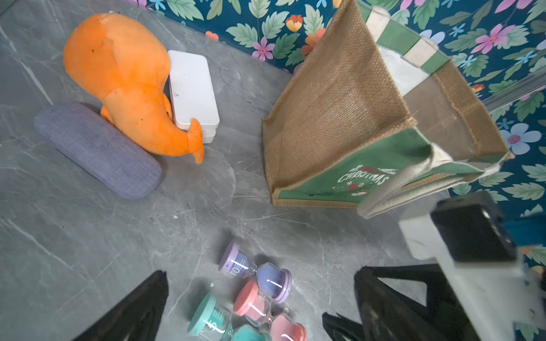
<question>Distance from the jaw tips to the white block along the approach axis? Tell me briefly.</question>
<answer>Approx. 272 millimetres.</answer>
<question>up or down, tool frame, gripper line to the white block, how far
Tell me briefly.</question>
<answer>61 millimetres up in the wrist view.</answer>
<question>Give the lateral move that would center the gripper on the white block. Tell me briefly.</question>
<answer>Something like 114 millimetres to the left.</answer>
